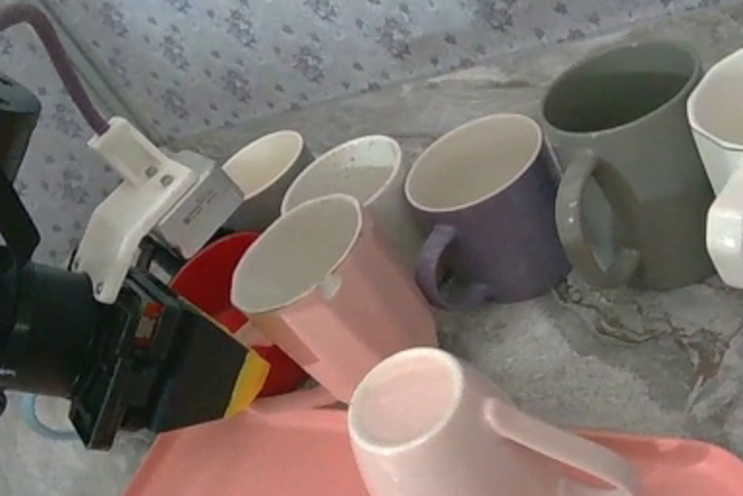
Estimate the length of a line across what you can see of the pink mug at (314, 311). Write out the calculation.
Actual size ≈ 7.8 cm
Edges: (272, 342), (393, 255)
Size in the image = sqrt((393 - 272)^2 + (342 - 255)^2) = 149 px
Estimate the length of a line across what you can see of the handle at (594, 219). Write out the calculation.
Actual size ≈ 7.1 cm
Edges: (586, 151), (604, 288)
Size in the image = sqrt((604 - 586)^2 + (288 - 151)^2) = 138 px
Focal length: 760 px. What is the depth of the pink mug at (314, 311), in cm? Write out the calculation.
Distance = focal length * actual size / size in the image = 760 * 7.8 / 149 = 39.8 cm
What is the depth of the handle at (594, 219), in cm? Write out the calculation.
Distance = focal length * actual size / size in the image = 760 * 7.1 / 138 = 39.1 cm
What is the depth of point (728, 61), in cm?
34.9
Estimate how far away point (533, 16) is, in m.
0.703
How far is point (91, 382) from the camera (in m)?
0.324
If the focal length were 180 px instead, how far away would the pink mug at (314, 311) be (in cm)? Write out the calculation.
Distance = focal length * actual size / size in the image = 180 * 7.8 / 149 = 9.4 cm
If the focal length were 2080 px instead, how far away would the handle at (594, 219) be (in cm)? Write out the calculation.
Distance = focal length * actual size / size in the image = 2080 * 7.1 / 138 = 107.0 cm
